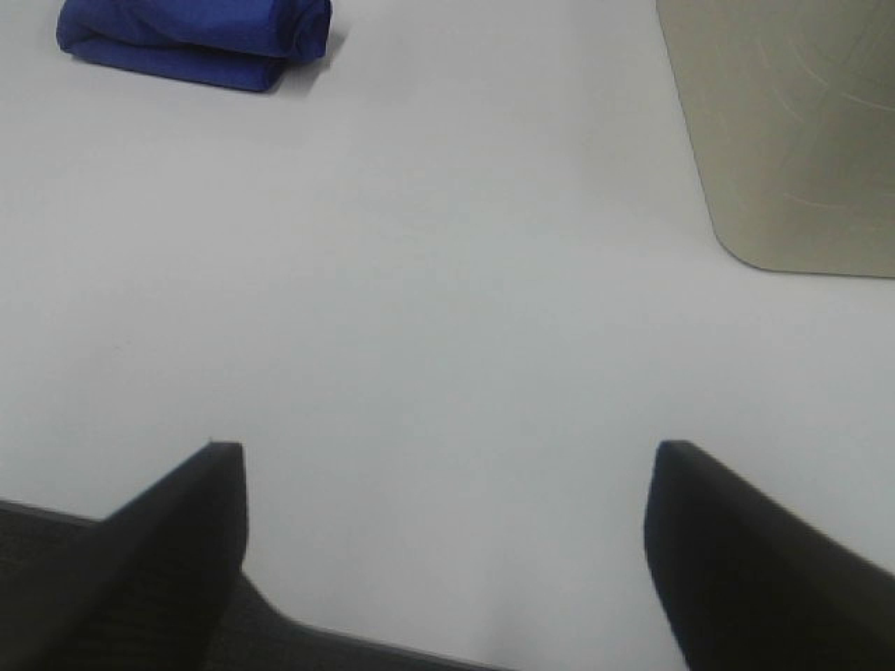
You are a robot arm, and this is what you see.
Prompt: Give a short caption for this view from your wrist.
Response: Folded blue cloth on a pale table

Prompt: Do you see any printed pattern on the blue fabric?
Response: No, it looks plain dark blue with just some folds and creases.

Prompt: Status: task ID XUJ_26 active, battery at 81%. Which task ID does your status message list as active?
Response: XUJ_26

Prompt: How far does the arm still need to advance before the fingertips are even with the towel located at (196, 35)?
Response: 37.2 cm

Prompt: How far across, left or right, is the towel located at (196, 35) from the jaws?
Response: Left: 14.8 cm

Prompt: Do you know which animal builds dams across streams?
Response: The beaver

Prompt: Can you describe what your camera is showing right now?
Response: I see a pale tabletop with a folded dark blue cloth at the upper left, part of a tan object at the upper right, and my two dark gripper fingers at the bottom.

